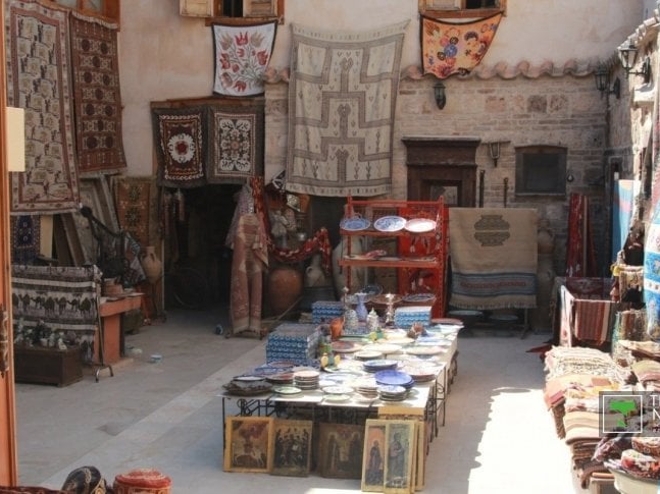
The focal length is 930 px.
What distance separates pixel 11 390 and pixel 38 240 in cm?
823

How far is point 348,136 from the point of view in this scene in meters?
14.2

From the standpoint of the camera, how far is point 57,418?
918 centimetres

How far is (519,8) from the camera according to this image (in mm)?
13894

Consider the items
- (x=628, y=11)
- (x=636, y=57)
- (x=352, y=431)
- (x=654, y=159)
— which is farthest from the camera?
(x=628, y=11)

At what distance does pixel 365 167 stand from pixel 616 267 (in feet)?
17.2

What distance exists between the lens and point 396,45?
46.2ft

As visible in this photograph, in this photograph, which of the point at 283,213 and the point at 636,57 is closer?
the point at 636,57

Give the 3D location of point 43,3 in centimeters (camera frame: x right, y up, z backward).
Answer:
(-392, 333, -1278)

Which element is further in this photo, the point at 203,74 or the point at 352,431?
the point at 203,74

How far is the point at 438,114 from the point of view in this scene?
46.1 feet

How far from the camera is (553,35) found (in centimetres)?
1381

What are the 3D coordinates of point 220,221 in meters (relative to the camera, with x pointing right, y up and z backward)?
(-2.18, 0.51, -18.58)

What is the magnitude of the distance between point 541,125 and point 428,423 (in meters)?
6.82

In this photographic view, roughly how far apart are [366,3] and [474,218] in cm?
381

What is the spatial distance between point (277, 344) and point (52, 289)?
3.61 m

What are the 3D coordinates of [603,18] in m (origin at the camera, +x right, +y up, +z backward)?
(4.02, 3.36, -13.63)

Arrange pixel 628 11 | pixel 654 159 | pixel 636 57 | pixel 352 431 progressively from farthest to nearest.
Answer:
1. pixel 628 11
2. pixel 636 57
3. pixel 654 159
4. pixel 352 431

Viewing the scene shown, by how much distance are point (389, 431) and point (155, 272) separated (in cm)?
809

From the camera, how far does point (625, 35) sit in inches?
534

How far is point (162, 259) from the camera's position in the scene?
15.3 meters

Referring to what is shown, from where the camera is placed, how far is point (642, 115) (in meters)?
10.6

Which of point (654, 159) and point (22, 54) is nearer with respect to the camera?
point (654, 159)
